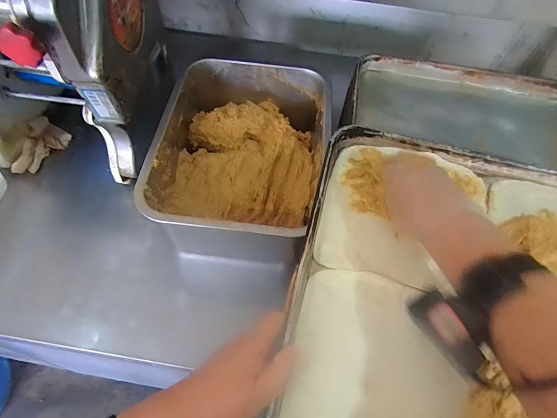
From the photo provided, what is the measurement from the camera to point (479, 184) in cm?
45.5

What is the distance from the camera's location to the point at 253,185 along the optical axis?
593 millimetres

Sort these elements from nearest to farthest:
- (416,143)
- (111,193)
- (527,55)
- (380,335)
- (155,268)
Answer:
(380,335), (416,143), (155,268), (111,193), (527,55)

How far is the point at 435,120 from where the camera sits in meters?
0.574

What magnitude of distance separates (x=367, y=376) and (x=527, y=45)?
928 mm

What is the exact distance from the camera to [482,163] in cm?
46.5

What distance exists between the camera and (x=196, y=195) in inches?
22.95

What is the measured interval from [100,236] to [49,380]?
88.8 cm

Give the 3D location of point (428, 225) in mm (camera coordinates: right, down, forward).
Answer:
(142, 16, 333)

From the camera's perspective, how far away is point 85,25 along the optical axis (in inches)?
15.75

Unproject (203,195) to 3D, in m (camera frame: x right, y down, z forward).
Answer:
(-0.130, -0.024, 0.587)

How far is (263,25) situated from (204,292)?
70.2 centimetres

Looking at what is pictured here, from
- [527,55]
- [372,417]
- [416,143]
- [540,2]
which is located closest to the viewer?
[372,417]

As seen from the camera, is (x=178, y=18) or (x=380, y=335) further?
(x=178, y=18)

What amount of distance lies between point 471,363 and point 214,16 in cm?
93.9

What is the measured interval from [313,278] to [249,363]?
11.8 centimetres

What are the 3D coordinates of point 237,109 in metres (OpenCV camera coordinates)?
(-0.074, -0.175, 0.607)

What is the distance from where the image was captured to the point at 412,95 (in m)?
0.601

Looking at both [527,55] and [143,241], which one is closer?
[143,241]

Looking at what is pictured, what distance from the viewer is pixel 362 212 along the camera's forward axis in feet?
1.375

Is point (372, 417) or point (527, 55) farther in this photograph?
point (527, 55)

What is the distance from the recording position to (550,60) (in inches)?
34.52

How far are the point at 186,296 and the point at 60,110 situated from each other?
0.495 meters
